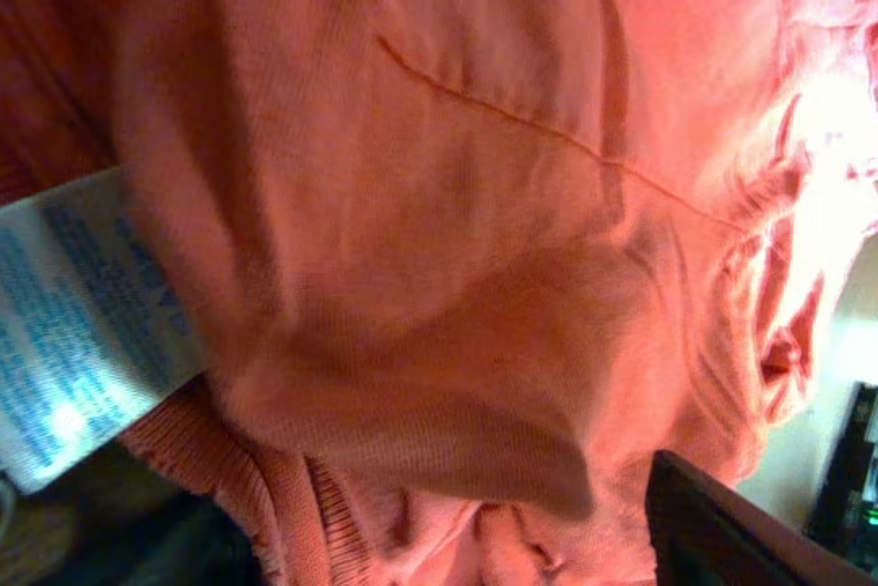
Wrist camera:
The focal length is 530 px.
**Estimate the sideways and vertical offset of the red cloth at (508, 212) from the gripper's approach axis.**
Right 0.5 inches and up 1.5 inches.

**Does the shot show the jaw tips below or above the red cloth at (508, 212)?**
Below.

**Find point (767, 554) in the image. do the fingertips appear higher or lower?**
Higher.

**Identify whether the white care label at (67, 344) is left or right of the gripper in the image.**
Left.

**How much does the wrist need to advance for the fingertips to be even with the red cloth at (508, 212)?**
1.5 inches.

